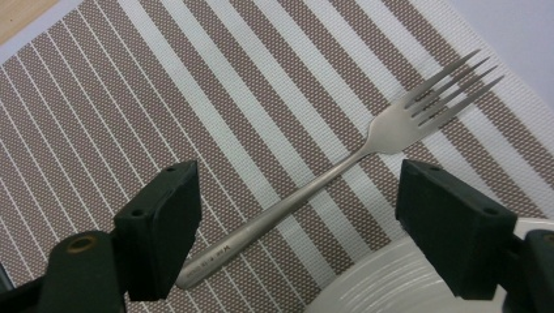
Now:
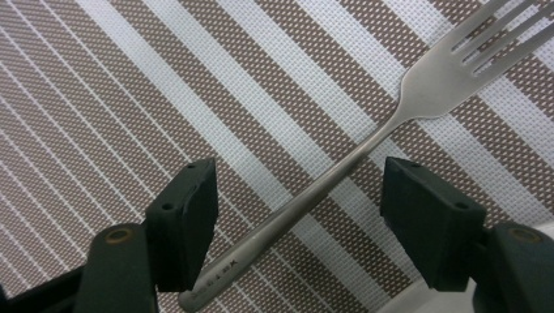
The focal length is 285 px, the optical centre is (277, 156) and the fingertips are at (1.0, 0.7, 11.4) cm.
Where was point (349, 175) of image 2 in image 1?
[326, 189]
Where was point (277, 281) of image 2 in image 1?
[259, 269]
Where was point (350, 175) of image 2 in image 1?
[327, 188]
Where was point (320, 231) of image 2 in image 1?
[299, 230]
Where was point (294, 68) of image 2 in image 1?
[295, 105]
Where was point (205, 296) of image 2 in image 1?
[199, 275]
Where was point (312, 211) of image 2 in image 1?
[295, 214]
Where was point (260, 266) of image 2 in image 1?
[247, 255]
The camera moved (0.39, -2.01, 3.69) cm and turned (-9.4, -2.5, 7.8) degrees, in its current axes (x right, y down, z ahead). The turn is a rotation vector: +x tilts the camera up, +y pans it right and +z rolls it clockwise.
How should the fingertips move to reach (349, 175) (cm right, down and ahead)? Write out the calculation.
Same point in image 1: (326, 189)
Lens distortion: small
With the camera's turn undone = (326, 189) rotated by (9.4, 2.5, -7.8) degrees = (340, 134)
Parallax in y = 134 - 175 = -41 px
Pixels from centre = 134 - 156 = -22 px
Depth = (focal length * move down - pixels from centre * move ahead) / parallax = (285 * (-2.01) - (-22) * 3.69) / (-41) = (-572.85 - (-81.18)) / (-41) = -491.67 / (-41) = 12.0 cm
Right of the camera = (x - centre x) * depth / focal length = (349 - 277) * 12.0 / 285 = 3.0 cm
Down from the camera = (y - centre y) * depth / focal length = (175 - 156) * 12.0 / 285 = 0.8 cm
From the fingertips = (right, down, depth) - fingertips = (3.0, 0.8, 12.0) - (1.0, 0.7, 11.4) = (2.0, 0.1, 0.6) cm
Between the fingers? maybe
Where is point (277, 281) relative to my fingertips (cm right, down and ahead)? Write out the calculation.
Same point in image 1: (259, 269)
Lens distortion: small
With the camera's turn undone = (259, 269) rotated by (9.4, 2.5, -7.8) degrees = (284, 218)
Parallax in y = 218 - 281 = -63 px
Pixels from centre = 218 - 156 = 62 px
Depth = (focal length * move down - pixels from centre * move ahead) / parallax = (285 * (-2.01) - 62 * 3.69) / (-63) = (-572.85 - 228.78) / (-63) = -801.63 / (-63) = 12.7 cm
Right of the camera = (x - centre x) * depth / focal length = (277 - 277) * 12.7 / 285 = 0.0 cm
Down from the camera = (y - centre y) * depth / focal length = (281 - 156) * 12.7 / 285 = 5.6 cm
From the fingertips = (right, down, depth) - fingertips = (0.0, 5.6, 12.7) - (1.0, 0.7, 11.4) = (-1.0, 4.9, 1.3) cm
Between the fingers? no
